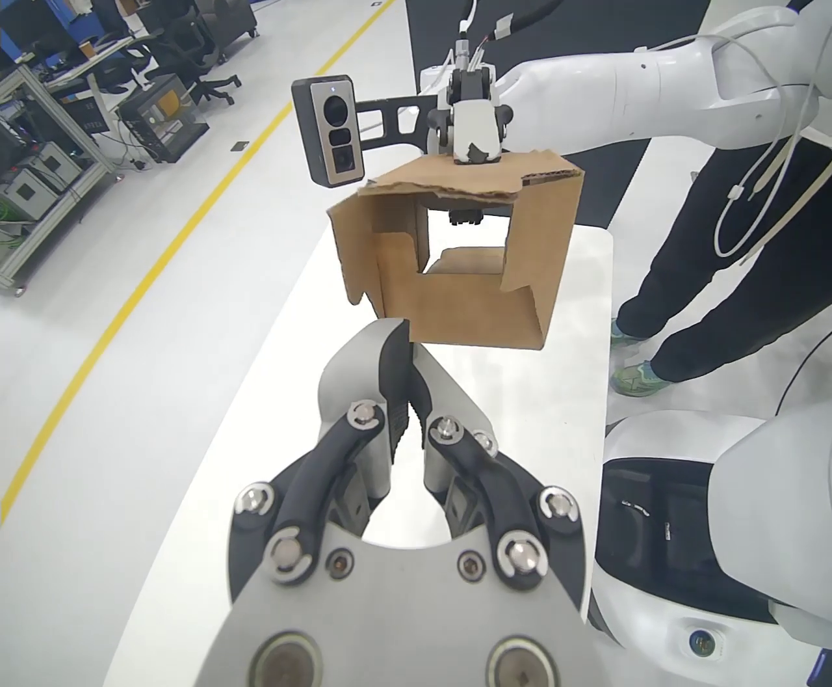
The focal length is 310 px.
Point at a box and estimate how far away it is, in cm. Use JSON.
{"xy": [478, 296], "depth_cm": 14.5}
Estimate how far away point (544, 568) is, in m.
0.06
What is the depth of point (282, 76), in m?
2.64
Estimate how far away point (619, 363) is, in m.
1.16
